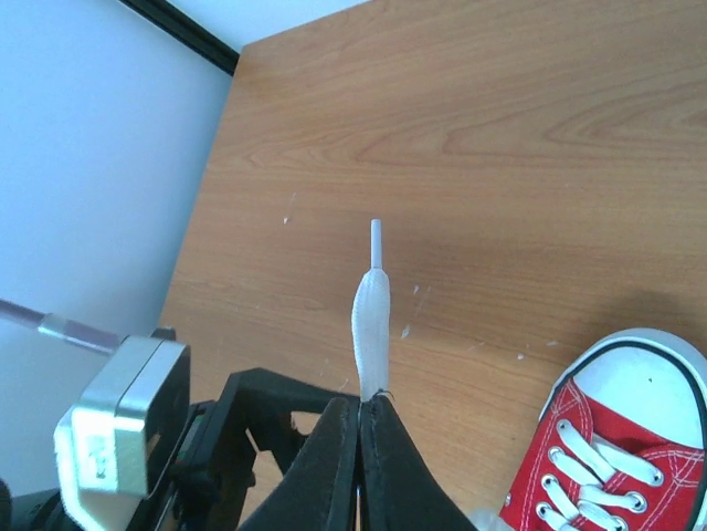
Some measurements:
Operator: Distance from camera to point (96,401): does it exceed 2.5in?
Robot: yes
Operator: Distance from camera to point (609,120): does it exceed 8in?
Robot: yes
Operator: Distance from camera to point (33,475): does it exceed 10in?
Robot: yes
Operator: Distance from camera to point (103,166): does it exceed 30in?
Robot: no
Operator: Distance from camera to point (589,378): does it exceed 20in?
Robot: no
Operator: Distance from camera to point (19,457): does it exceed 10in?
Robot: yes
